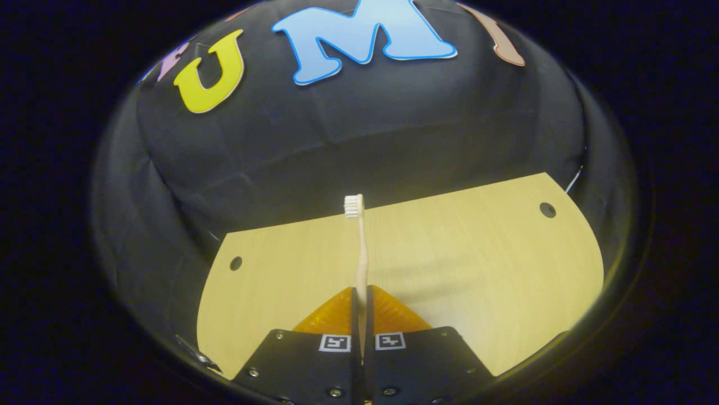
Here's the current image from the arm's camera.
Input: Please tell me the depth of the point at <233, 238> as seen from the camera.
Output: 51.6cm.
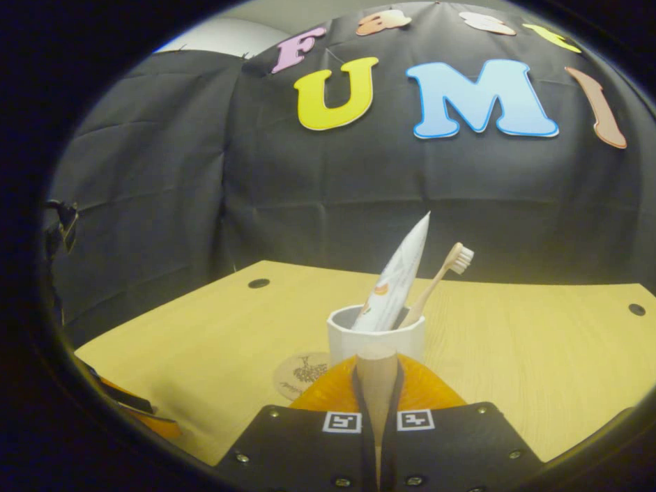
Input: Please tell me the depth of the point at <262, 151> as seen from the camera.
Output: 77.1cm.
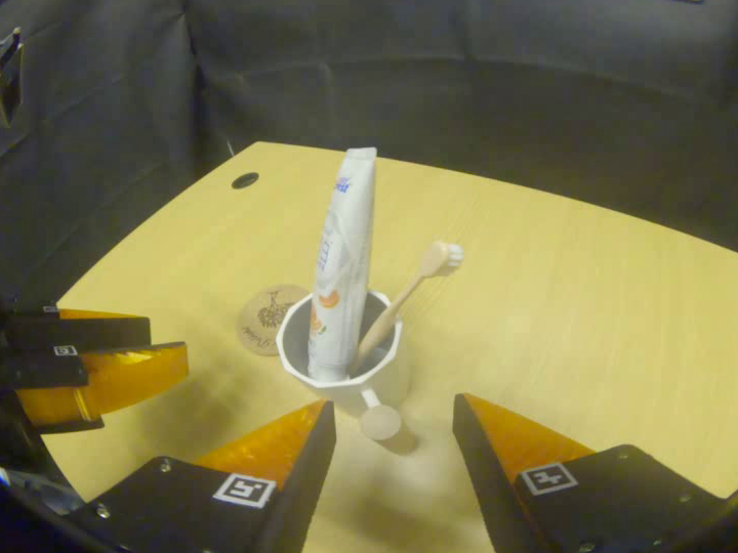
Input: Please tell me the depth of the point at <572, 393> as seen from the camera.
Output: 22.2cm.
